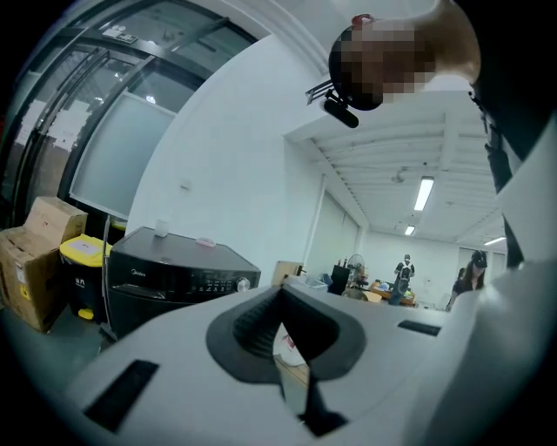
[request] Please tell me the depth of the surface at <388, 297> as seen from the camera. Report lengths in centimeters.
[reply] 331
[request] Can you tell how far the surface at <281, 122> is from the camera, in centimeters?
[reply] 150
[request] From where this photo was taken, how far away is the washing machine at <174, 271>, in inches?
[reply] 13
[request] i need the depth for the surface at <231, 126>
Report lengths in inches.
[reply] 43
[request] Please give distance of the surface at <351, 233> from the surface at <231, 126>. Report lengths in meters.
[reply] 4.29
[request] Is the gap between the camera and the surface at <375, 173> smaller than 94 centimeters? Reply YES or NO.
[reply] NO.
